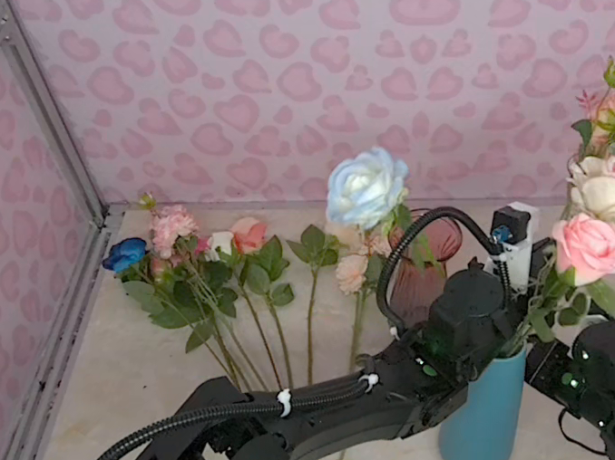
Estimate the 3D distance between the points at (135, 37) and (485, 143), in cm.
58.2
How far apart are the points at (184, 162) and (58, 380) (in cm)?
42.0
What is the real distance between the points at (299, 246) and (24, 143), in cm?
45.4
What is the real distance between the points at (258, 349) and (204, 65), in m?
0.45
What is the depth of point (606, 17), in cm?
99.7
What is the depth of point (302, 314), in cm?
108.1
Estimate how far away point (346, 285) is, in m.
1.08
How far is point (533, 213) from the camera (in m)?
0.70
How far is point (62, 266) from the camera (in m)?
1.17
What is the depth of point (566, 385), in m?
0.81
